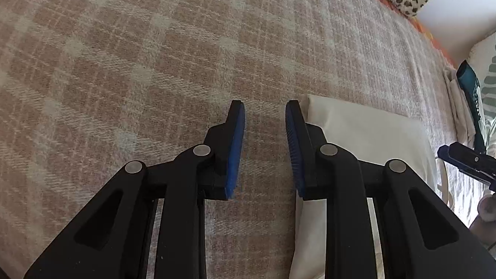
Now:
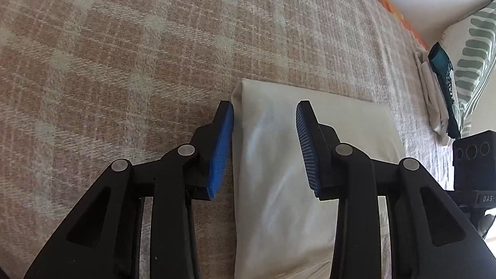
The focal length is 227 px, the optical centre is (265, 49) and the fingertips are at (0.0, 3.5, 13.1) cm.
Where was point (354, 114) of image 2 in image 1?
[393, 128]
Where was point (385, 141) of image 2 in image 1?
[421, 155]
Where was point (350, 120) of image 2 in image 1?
[390, 133]
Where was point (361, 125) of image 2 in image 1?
[400, 138]
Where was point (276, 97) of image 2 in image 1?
[319, 108]
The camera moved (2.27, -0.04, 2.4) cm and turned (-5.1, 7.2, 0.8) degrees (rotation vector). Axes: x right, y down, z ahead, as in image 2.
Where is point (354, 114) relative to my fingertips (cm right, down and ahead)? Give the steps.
Same point in image 1: (393, 128)
Lens distortion: too large to triangulate
Estimated depth ≈ 18.3 cm
Right of the camera ≈ 7.8 cm
Down from the camera ≈ 5.8 cm
Offset = (right, down, depth) - fingertips = (7.8, 5.8, 18.3) - (0.0, 3.5, 13.1) = (7.8, 2.3, 5.2) cm
Between the fingers? no
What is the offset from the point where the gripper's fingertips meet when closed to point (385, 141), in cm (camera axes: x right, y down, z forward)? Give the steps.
Same point in image 1: (421, 155)
Lens distortion: too large to triangulate
Estimated depth ≈ 19.1 cm
Right of the camera ≈ 12.0 cm
Down from the camera ≈ 9.3 cm
Offset = (right, down, depth) - fingertips = (12.0, 9.3, 19.1) - (0.0, 3.5, 13.1) = (12.0, 5.8, 6.0) cm
Between the fingers? no
